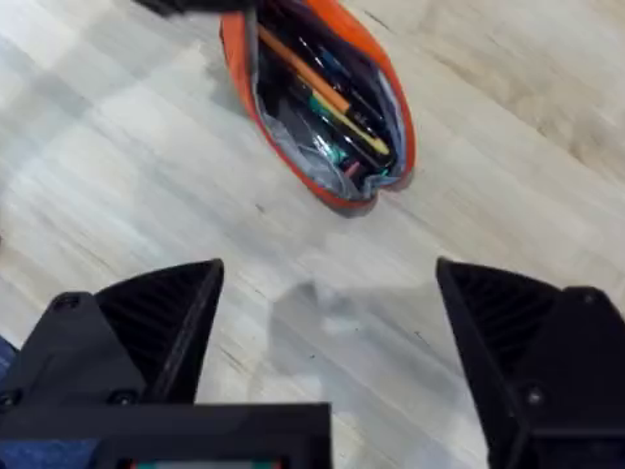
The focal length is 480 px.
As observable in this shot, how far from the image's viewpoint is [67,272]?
0.452 m

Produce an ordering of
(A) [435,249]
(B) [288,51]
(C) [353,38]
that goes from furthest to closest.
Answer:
(A) [435,249] → (B) [288,51] → (C) [353,38]

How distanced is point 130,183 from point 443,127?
0.298 m

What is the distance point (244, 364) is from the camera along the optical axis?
438mm

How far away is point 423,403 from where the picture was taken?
427mm

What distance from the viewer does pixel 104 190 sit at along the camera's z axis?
1.490ft

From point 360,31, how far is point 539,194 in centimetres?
22.4

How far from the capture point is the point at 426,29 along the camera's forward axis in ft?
1.465

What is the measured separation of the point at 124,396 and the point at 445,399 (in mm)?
370

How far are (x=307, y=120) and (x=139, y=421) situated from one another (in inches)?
13.72

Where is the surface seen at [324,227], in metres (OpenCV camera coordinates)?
(0.012, -0.007, 0.441)

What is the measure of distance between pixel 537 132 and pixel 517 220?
0.279 feet

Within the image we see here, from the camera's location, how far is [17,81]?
1.524ft

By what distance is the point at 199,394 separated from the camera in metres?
0.439

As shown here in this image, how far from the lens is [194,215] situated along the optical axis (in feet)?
1.471

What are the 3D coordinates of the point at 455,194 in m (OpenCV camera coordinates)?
(0.132, -0.037, 0.436)

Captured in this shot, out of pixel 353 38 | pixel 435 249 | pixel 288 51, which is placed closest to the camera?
pixel 353 38

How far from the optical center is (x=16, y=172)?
0.460 m

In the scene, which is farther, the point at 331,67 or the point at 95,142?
the point at 95,142

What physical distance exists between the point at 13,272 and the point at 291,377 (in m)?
0.278

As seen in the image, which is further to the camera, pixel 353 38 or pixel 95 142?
pixel 95 142

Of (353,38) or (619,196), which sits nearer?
(353,38)

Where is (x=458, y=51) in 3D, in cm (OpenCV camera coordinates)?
(13.8, -17.3, 44.4)
